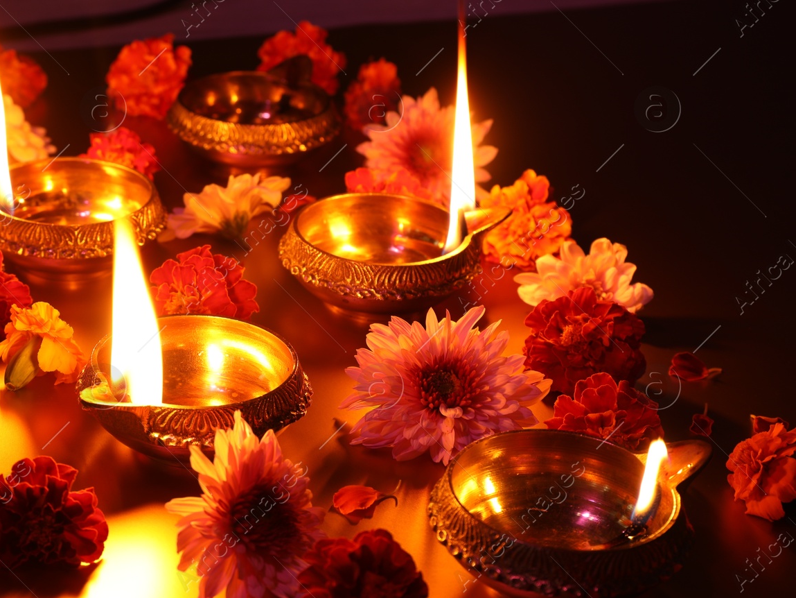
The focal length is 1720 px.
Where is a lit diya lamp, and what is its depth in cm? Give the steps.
Location: (395, 236)
Opposite edges: (311, 292), (474, 183)
Apparent size = sqrt((474 - 311)^2 + (292 - 183)^2) = 196 px
Physical size ≈ 7.4 cm
Distance from the camera = focal length * physical size / apparent size = 1720 * 7.4 / 196 = 64.9 cm
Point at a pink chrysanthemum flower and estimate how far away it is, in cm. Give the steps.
Location: (439, 388)
Opposite edges: (341, 403), (546, 379)
Apparent size = sqrt((546 - 341)^2 + (403 - 379)^2) = 206 px
Physical size ≈ 6.7 cm
Distance from the camera = focal length * physical size / apparent size = 1720 * 6.7 / 206 = 55.9 cm
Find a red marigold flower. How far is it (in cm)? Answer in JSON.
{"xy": [40, 517], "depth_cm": 50.8}
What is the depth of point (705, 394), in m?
0.592
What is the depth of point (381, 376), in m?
0.561
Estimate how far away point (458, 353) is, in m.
0.564
